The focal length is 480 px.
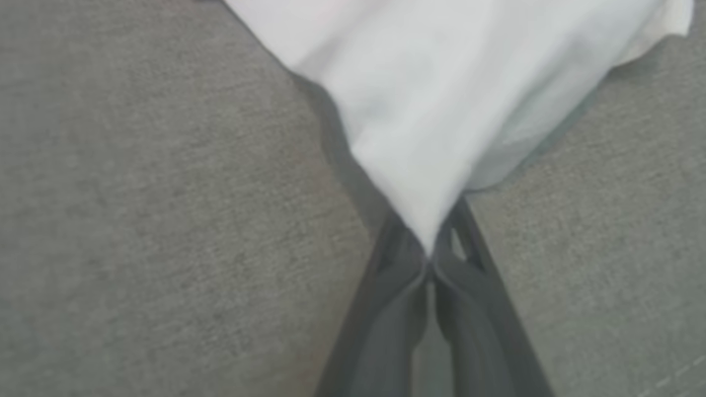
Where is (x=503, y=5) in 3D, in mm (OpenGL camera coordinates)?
(33, 43, -101)

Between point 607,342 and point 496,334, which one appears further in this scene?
point 607,342

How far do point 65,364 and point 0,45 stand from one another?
2.65 inches

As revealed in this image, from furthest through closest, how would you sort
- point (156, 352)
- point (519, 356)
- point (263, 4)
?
point (263, 4)
point (156, 352)
point (519, 356)

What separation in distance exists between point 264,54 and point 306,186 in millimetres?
33

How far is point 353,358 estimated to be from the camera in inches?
2.65

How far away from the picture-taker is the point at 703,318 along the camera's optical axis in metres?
0.108

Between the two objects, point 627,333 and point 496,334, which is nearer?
point 496,334

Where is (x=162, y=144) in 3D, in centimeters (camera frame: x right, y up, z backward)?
(-3.8, 1.1, -10.5)

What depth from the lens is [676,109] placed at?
11.5cm

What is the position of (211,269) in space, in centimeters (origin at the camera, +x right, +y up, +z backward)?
(-2.6, -1.3, -9.8)

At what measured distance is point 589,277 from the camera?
10.5cm

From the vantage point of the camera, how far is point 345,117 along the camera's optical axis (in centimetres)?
10.0

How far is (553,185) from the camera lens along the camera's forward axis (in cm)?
10.7

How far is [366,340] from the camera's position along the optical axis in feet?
0.229

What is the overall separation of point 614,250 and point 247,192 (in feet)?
0.273

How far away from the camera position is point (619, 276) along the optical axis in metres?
0.106

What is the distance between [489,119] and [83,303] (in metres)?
0.082

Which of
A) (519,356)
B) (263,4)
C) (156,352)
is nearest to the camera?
(519,356)

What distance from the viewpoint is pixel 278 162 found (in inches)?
4.13

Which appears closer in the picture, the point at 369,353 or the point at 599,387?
the point at 369,353

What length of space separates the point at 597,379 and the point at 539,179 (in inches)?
1.82

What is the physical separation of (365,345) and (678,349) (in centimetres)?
8.6
